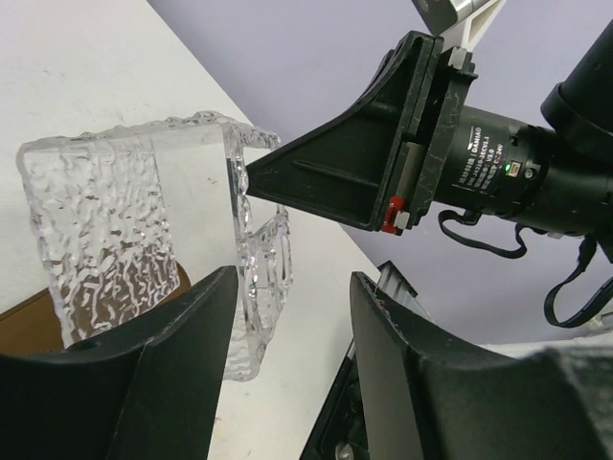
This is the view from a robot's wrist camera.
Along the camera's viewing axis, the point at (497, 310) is 0.713 m out.
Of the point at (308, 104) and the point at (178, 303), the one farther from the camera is the point at (308, 104).
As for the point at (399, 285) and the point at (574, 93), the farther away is the point at (399, 285).
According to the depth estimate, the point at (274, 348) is 0.472 m from the camera.
